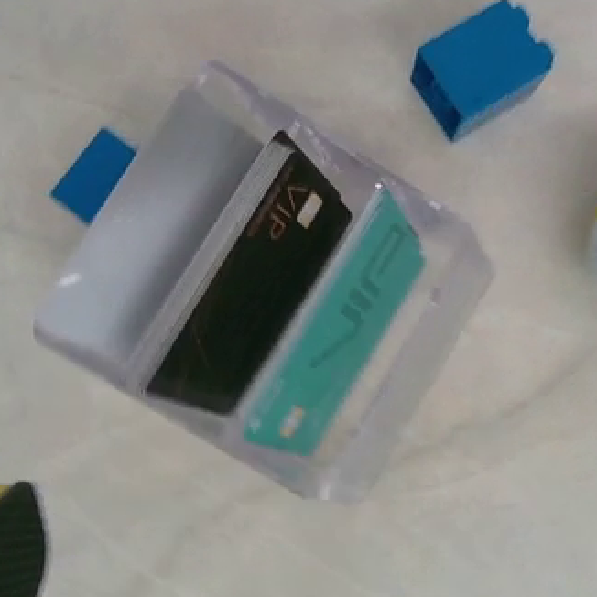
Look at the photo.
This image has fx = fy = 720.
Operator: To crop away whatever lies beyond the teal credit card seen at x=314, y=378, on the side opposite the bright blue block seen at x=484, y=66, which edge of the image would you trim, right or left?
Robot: left
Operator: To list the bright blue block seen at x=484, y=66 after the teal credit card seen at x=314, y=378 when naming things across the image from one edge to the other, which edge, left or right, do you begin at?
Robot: left
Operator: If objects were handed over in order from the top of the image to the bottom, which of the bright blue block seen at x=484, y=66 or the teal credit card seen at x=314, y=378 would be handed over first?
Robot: the bright blue block
